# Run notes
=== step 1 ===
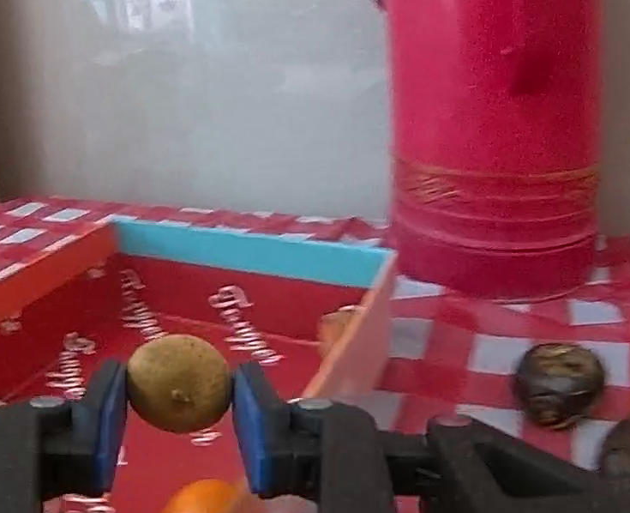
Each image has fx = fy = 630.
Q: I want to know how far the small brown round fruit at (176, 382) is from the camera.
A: 11.8 centimetres.
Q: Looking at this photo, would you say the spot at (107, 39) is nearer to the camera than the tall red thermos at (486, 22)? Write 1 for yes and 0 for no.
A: 0
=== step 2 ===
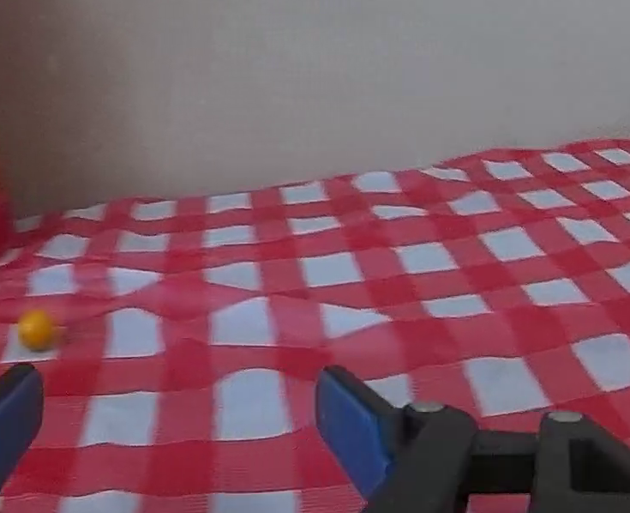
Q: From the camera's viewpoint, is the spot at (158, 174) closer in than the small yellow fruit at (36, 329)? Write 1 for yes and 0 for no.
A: 0
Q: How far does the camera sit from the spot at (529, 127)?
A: 52.9 centimetres.
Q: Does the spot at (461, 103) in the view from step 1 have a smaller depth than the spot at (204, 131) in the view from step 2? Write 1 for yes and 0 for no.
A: 1
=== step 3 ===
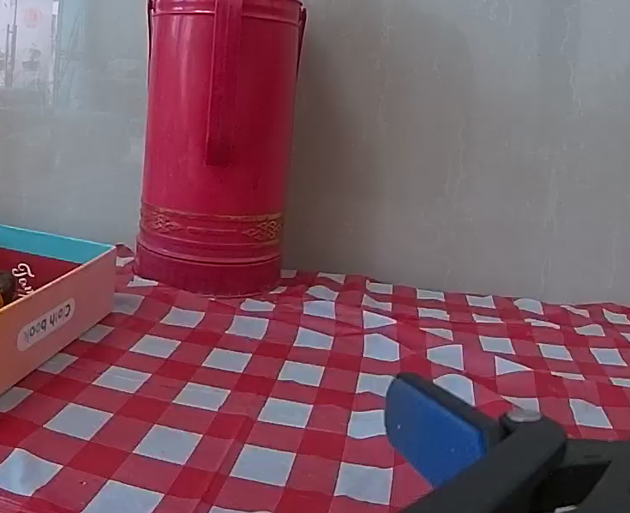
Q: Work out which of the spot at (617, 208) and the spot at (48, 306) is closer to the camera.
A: The spot at (48, 306).
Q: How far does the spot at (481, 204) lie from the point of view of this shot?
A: 70.1 centimetres.
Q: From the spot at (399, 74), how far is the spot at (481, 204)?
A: 16.9 centimetres.
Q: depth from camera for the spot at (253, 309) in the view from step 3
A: 57.4 centimetres.
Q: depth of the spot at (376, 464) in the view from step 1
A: 8.1 centimetres.
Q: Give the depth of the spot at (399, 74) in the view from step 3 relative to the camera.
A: 68.2 centimetres.
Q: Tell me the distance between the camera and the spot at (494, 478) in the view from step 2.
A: 9.2 centimetres.
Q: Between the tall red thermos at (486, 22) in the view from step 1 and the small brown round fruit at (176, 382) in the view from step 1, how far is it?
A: 28.3 centimetres.
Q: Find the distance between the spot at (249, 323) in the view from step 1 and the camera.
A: 34.8 centimetres.
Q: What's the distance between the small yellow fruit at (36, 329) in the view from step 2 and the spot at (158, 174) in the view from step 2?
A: 23.2 centimetres.
